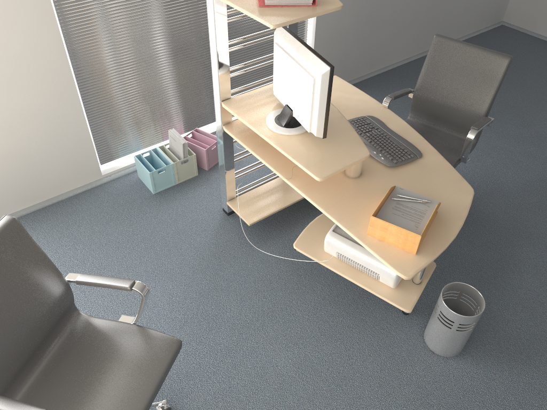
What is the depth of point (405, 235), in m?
2.124
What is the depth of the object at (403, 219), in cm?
211.5
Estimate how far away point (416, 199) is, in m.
2.182
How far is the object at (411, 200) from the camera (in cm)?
217.6
